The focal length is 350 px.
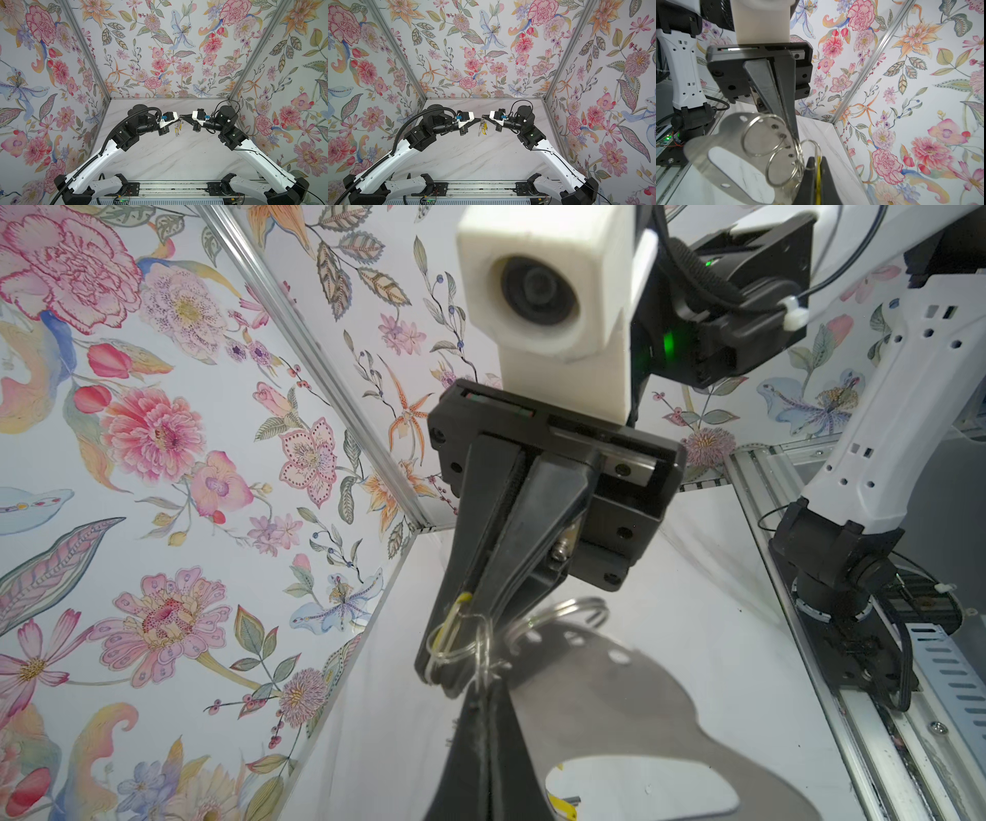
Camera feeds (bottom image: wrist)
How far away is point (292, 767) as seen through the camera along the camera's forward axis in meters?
0.607

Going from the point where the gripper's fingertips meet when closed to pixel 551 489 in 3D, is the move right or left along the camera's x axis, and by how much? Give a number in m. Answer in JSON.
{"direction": "right", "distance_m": 0.023}

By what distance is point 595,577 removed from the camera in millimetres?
160

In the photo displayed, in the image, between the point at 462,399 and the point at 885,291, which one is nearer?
the point at 462,399

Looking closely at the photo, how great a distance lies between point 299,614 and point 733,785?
0.697 metres

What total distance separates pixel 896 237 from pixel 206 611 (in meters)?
0.816

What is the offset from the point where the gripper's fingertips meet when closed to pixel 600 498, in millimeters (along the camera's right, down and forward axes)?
(46, -53, 45)

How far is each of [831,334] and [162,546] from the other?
1.033 metres

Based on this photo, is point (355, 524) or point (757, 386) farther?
point (355, 524)

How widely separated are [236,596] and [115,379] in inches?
13.29

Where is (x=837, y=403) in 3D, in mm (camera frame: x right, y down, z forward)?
(577, -157, 571)

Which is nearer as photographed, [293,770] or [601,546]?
[601,546]

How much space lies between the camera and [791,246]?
17.6 centimetres

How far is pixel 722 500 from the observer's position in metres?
0.600

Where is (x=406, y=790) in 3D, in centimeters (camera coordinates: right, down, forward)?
(-11.1, 36.9, 47.8)

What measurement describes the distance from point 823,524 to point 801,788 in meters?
0.240

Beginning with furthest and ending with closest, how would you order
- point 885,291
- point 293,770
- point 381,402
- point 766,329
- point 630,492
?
point 381,402
point 293,770
point 885,291
point 766,329
point 630,492

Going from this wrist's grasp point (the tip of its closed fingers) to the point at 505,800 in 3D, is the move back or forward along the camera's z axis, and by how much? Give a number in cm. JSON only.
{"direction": "back", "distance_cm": 3.6}

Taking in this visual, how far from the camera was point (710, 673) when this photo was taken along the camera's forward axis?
0.426 m

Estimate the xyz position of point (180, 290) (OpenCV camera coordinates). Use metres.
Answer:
(-0.498, -0.326, 0.561)

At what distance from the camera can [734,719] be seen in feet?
1.270

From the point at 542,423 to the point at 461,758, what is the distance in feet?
0.336

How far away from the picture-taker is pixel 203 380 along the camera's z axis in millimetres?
573

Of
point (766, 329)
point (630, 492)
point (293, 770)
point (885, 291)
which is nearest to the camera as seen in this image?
point (630, 492)

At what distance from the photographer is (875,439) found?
0.301m

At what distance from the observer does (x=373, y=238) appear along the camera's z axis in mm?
587

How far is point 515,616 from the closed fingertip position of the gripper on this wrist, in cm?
4.5
